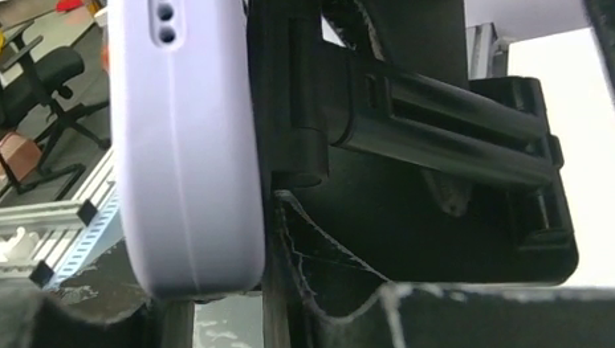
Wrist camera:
The 3D distance between the phone stand located at (419, 132) and point (40, 91) comes to 282.1cm.
The camera is separated from the phone stand located at (419, 132) by 14.6cm.
Looking at point (530, 103) and point (206, 222), what sits nearer the lens is point (206, 222).
